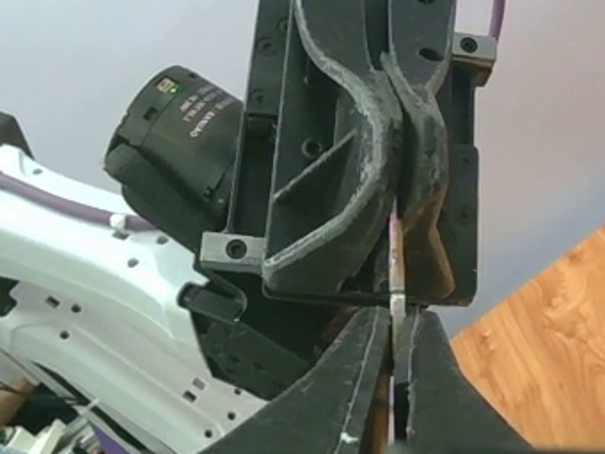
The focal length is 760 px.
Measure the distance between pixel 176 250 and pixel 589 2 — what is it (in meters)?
0.52

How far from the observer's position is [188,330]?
36.9cm

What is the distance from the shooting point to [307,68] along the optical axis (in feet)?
0.73

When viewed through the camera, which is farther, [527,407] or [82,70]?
[82,70]

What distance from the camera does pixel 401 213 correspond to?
0.15 m

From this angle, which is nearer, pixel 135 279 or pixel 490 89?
pixel 135 279

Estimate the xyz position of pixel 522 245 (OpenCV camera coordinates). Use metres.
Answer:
(0.236, 0.020, 0.791)

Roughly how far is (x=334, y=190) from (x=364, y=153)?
45 mm

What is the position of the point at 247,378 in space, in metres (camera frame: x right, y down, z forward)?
(-0.024, 0.071, 0.366)

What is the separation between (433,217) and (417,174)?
0.02m

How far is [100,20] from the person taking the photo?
0.74 meters

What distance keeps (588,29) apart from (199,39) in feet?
1.23

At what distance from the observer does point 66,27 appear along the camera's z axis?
743mm

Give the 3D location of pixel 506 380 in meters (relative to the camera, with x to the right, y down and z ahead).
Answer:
(0.179, 0.134, 0.648)

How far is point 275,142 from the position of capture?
22.1cm

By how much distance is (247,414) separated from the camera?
493 millimetres

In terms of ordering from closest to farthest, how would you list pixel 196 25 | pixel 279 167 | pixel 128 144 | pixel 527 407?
pixel 279 167
pixel 128 144
pixel 527 407
pixel 196 25

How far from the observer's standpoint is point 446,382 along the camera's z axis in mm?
100

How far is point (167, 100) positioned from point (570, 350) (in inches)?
17.20

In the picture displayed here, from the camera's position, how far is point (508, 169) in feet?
2.50

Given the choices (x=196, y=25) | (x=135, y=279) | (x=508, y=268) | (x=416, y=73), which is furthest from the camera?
(x=508, y=268)

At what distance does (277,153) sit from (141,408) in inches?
12.96
